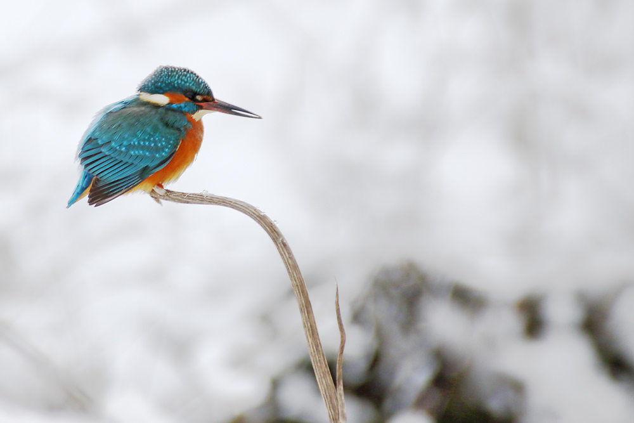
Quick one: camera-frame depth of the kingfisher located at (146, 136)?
443 millimeters.

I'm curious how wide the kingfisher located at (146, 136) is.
60 millimeters.

